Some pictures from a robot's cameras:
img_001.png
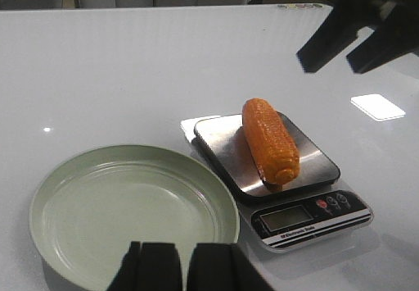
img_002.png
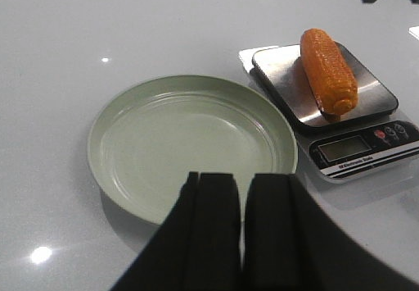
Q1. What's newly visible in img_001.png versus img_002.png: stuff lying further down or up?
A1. up

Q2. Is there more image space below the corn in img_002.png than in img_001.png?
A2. yes

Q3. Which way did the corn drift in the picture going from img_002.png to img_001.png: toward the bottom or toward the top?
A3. toward the bottom

